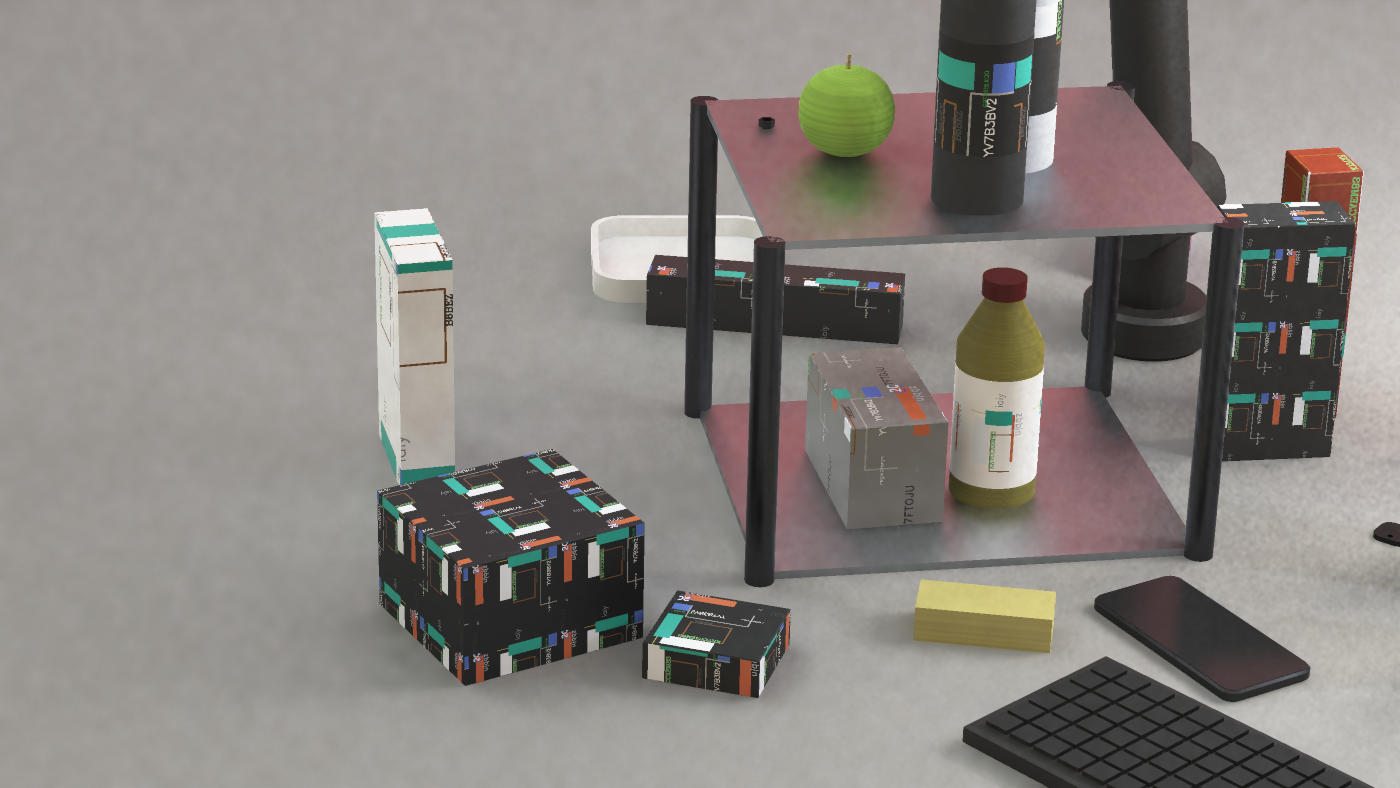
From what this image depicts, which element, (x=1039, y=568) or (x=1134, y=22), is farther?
(x=1134, y=22)

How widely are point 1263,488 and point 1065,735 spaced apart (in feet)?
1.339

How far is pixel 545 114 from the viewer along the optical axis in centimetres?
300.8

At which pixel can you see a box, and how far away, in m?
(876,438), 2.254 m

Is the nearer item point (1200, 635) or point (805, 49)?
point (1200, 635)

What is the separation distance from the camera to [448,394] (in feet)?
7.562

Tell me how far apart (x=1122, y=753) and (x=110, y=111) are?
1336 millimetres

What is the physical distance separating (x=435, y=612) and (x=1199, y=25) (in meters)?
1.413

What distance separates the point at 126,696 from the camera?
2.073 m

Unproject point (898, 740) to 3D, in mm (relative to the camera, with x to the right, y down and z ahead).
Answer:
(120, 209, 2044)

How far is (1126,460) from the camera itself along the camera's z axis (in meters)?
2.385

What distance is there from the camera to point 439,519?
2113mm

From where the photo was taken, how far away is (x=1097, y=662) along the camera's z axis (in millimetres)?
2107

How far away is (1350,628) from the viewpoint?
218.2 cm

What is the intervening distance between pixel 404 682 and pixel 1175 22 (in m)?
0.791

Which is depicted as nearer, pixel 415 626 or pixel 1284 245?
pixel 415 626

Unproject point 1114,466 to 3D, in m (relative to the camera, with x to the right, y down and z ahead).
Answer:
(0.290, 0.051, 2.376)

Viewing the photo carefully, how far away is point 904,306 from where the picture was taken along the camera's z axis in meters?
2.637
